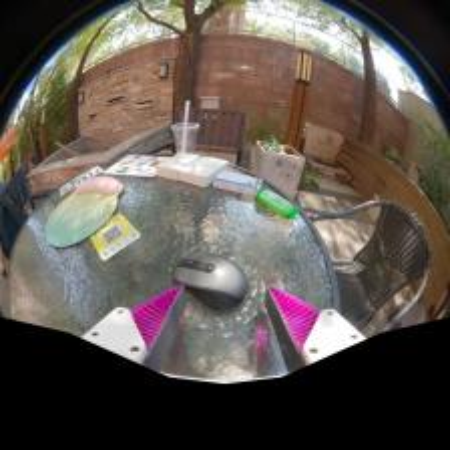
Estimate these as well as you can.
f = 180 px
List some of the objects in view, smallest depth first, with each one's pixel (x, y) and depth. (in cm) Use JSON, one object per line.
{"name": "gray computer mouse", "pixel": [213, 280], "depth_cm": 19.0}
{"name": "yellow card", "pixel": [117, 232], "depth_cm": 26.7}
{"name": "green plastic case", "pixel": [268, 199], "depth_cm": 34.6}
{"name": "white book", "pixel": [230, 179], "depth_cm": 39.2}
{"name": "white book", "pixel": [201, 171], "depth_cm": 39.9}
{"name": "white book", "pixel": [167, 169], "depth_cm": 40.7}
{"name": "clear plastic cup", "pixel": [191, 127], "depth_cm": 46.0}
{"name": "white book", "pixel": [143, 165], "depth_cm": 47.7}
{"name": "brown wooden chair", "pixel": [221, 133], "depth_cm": 105.5}
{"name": "square stone planter", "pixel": [284, 171], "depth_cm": 157.7}

